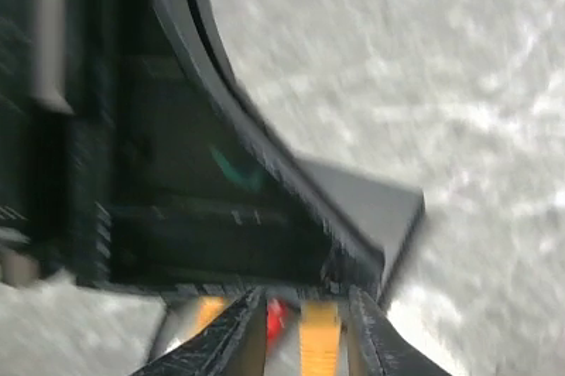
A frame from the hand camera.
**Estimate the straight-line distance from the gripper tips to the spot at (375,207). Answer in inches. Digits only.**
8.5

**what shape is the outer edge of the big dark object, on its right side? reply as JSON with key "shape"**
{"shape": "curved"}

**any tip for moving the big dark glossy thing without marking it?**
grip gently, don't scrape the glossy face

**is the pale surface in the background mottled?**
yes, grey-white mottling

